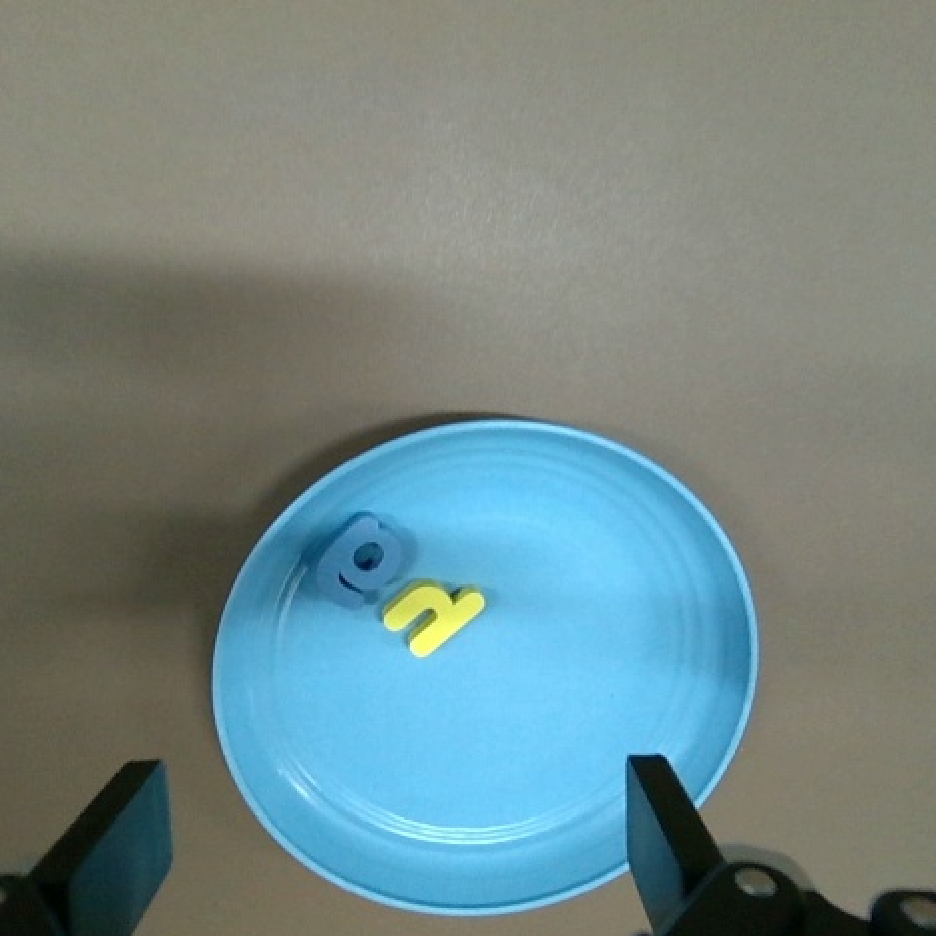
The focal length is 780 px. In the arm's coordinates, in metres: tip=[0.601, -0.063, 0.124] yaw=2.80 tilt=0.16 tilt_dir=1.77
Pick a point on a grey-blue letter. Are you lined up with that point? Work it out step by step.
Grey-blue letter: pixel (362, 557)
Going straight down, the gripper lands at: (388, 571)
Error right in the picture ~ -0.009 m
Error up in the picture ~ 0.005 m
Picture right, in the arm's axes = (cos(yaw), sin(yaw)) = (cos(2.80), sin(2.80)) = (-0.942, 0.335)
Picture up, in the arm's axes = (-sin(yaw), cos(yaw)) = (-0.335, -0.942)
Move = error right * picture right + error up * picture up = -0.009 * (-0.942, 0.335) + 0.005 * (-0.335, -0.942) = (0.007, -0.008) m
Target = tip + move = (0.601, -0.063) + (0.007, -0.008) = (0.608, -0.071) m
Length of the move = sqrt(0.007**2 + (-0.008)**2) = 0.011 m
Lined up (within 0.02 m)? 0.011 < 0.02, so yes
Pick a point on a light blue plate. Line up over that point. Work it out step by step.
Light blue plate: pixel (605, 641)
Going straight down, the gripper lands at: (388, 571)
Error right in the picture ~ 0.083 m
Error up in the picture ~ -0.035 m
Picture right, in the arm's axes = (cos(yaw), sin(yaw)) = (cos(2.80), sin(2.80)) = (-0.942, 0.335)
Picture up, in the arm's axes = (-sin(yaw), cos(yaw)) = (-0.335, -0.942)
Move = error right * picture right + error up * picture up = 0.083 * (-0.942, 0.335) + (-0.035) * (-0.335, -0.942) = (-0.066, 0.061) m
Target = tip + move = (0.601, -0.063) + (-0.066, 0.061) = (0.535, -0.002) m
Length of the move = sqrt((-0.066)**2 + 0.061**2) = 0.090 m
Lined up to begin with (within 0.02 m)? 0.090 >= 0.02, so no
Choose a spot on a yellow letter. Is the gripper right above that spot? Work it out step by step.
Yellow letter: pixel (432, 617)
Going straight down, the gripper lands at: (388, 571)
Error right in the picture ~ 0.015 m
Error up in the picture ~ -0.019 m
Picture right, in the arm's axes = (cos(yaw), sin(yaw)) = (cos(2.80), sin(2.80)) = (-0.942, 0.335)
Picture up, in the arm's axes = (-sin(yaw), cos(yaw)) = (-0.335, -0.942)
Move = error right * picture right + error up * picture up = 0.015 * (-0.942, 0.335) + (-0.019) * (-0.335, -0.942) = (-0.008, 0.023) m
Target = tip + move = (0.601, -0.063) + (-0.008, 0.023) = (0.593, -0.040) m
Length of the move = sqrt((-0.008)**2 + 0.023**2) = 0.024 m
Lined up (within 0.02 m)? 0.024 >= 0.02, so no
